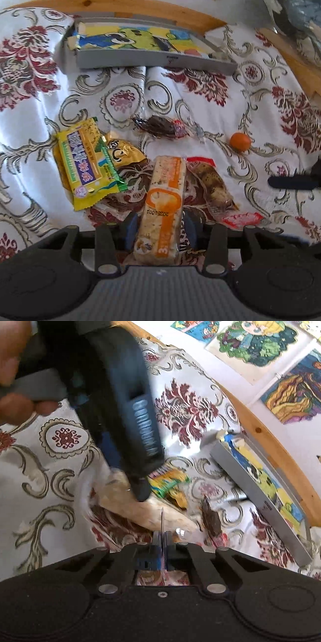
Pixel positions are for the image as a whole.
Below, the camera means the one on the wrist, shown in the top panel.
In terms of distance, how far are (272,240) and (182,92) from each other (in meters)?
0.281

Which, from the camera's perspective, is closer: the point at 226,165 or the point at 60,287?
the point at 60,287

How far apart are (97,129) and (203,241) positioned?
170 mm

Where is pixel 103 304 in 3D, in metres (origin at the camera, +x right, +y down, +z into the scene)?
(-0.017, 0.043, 0.040)

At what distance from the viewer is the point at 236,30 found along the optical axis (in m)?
0.422

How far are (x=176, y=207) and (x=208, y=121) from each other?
205 mm

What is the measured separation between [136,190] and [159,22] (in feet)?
1.686

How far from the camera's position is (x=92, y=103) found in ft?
0.814

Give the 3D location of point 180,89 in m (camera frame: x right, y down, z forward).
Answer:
(0.035, -0.123, 0.301)

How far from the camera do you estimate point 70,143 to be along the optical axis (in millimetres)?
192

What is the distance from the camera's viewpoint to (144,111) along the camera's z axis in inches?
9.78

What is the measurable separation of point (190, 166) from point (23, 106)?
237mm

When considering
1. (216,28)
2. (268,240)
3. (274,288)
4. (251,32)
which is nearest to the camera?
(274,288)

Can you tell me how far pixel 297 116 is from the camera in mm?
322

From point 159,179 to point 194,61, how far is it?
0.281 meters

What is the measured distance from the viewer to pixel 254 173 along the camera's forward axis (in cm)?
25.5

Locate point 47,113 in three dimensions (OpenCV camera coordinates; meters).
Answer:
(-0.155, -0.066, 0.211)

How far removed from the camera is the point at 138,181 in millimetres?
209

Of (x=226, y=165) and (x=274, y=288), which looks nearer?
(x=274, y=288)

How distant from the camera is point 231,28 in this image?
42.9 cm

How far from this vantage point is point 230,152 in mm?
288

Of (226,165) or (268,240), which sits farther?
(226,165)

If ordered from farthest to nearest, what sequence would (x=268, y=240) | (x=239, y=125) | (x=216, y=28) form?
(x=216, y=28) → (x=239, y=125) → (x=268, y=240)
